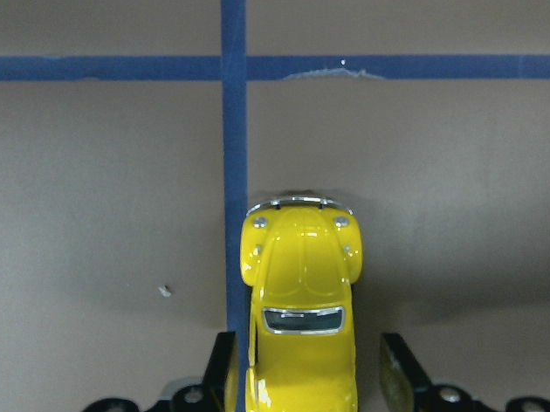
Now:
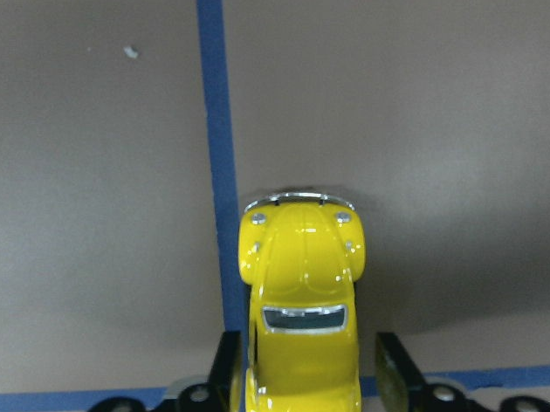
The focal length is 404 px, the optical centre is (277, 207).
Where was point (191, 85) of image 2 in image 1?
[213, 312]
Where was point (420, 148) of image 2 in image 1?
hidden
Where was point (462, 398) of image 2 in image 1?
on the gripper
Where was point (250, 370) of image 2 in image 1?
moved
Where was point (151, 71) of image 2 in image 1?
[177, 298]
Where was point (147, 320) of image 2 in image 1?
out of view
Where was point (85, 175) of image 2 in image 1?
[110, 381]
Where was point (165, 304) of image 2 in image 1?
out of view
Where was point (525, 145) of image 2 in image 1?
[509, 377]
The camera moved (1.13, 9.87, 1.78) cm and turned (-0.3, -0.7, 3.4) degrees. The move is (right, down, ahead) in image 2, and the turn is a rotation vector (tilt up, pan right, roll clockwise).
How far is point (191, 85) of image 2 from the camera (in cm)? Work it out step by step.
Match in image 1: (213, 312)
Lens distortion: small
Without the rotation = (213, 312) rotated by (0.3, 0.7, -3.4) degrees = (224, 313)
Disparity in y = 313 - 85 = 228 px
Pixels from centre = 313 - 207 = 106 px
Depth = (focal length × move down - pixels from centre × move ahead) / disparity = (404 × 9.87 - 106 × 1.78) / 228 = (3987.48 - 188.68) / 228 = 3798.8 / 228 = 16.7 cm
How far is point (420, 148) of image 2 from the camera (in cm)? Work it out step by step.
Match in image 1: hidden, so can't triangulate
Estimated depth ≈ 17.0 cm
